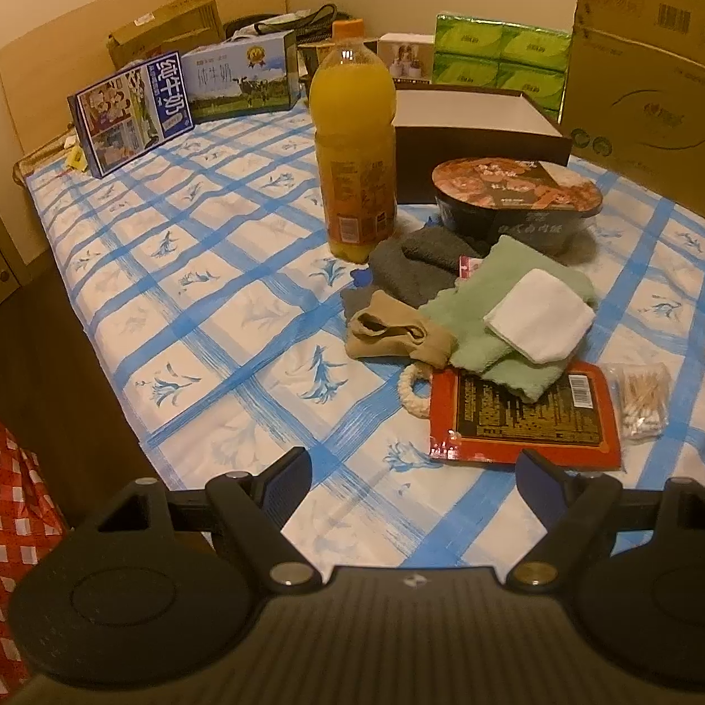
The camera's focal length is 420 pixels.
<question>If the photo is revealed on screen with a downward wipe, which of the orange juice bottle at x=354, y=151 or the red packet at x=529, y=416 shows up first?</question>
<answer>the orange juice bottle</answer>
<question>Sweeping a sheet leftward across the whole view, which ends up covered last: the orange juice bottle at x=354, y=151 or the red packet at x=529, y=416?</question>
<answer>the orange juice bottle</answer>
